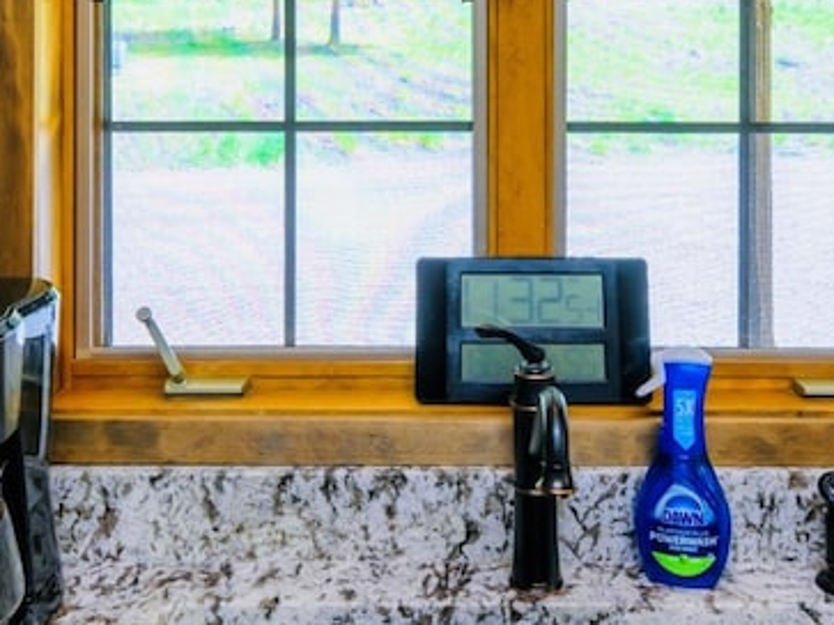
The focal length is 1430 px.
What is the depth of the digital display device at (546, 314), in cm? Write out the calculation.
Edge pixels: (415, 331), (649, 331)
Physical size ≈ 26.0 cm
Size in the image = 649 - 415 = 234 px
Depth = focal length * physical size / size in the image = 1430 * 26.0 / 234 = 158.9 cm
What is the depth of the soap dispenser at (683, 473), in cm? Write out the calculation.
Edge pixels: (684, 357), (684, 590)
Physical size ≈ 23.0 cm
Size in the image = 590 - 357 = 233 px
Depth = focal length * physical size / size in the image = 1430 * 23.0 / 233 = 141.2 cm
